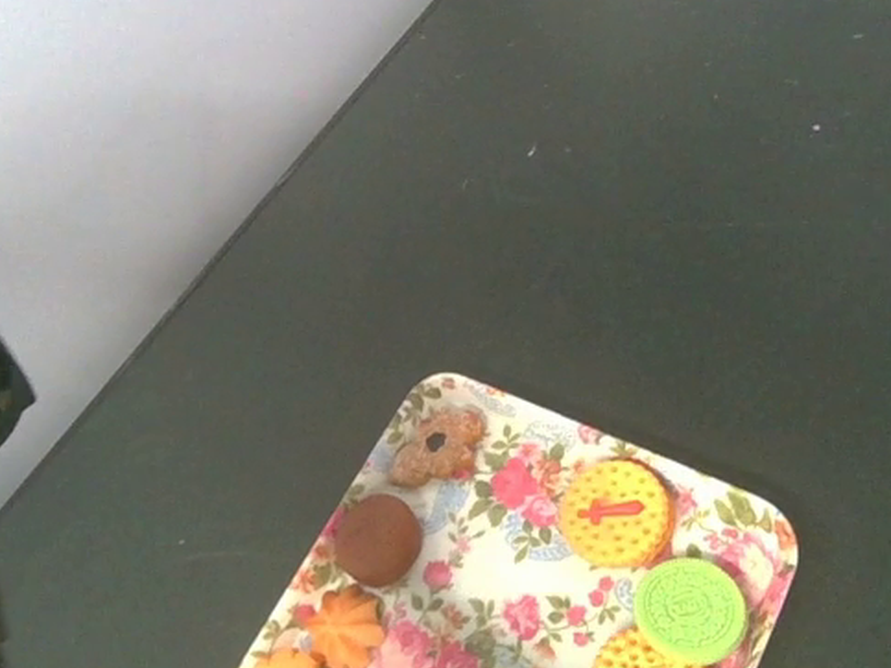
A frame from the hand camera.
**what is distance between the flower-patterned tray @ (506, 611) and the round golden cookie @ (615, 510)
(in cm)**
The distance is about 6.9 cm.

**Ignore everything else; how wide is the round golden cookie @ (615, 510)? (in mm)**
roughly 49 mm

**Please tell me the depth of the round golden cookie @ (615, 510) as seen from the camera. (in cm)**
Somewhere near 35.2 cm.

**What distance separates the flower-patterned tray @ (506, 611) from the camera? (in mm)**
Looks like 363 mm.

